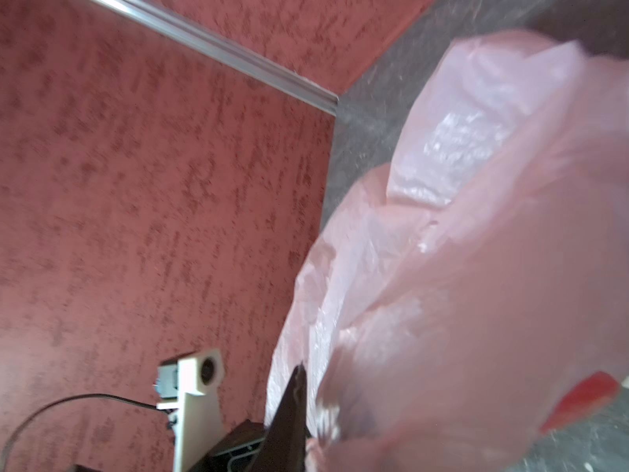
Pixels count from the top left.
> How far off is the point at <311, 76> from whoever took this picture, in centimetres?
68.5
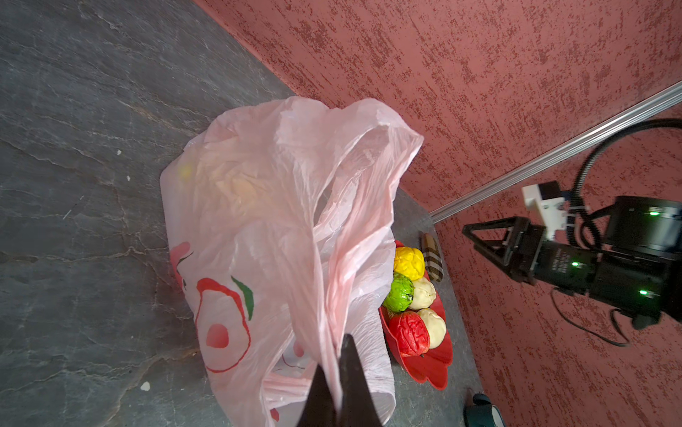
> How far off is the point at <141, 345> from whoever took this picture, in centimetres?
20.1
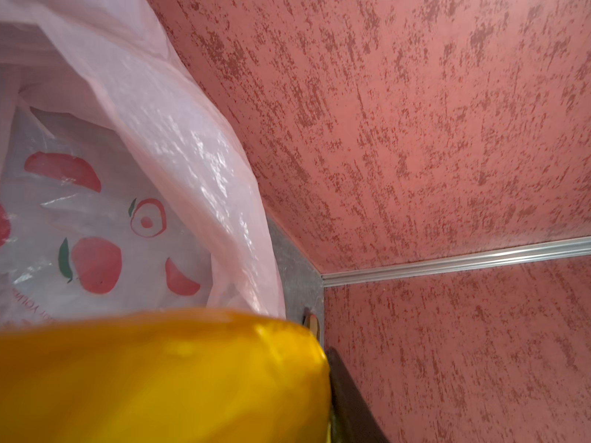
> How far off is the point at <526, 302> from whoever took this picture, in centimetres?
70.6
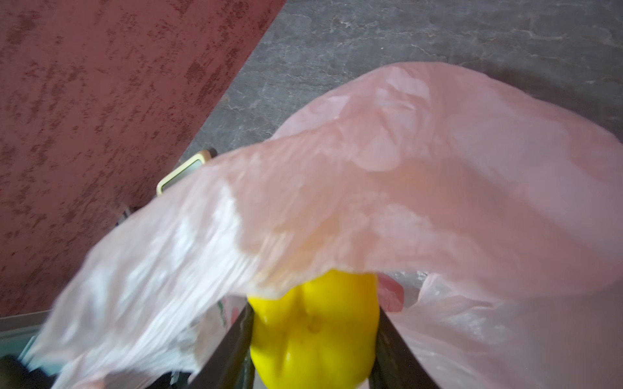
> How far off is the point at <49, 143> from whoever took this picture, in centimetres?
34.4
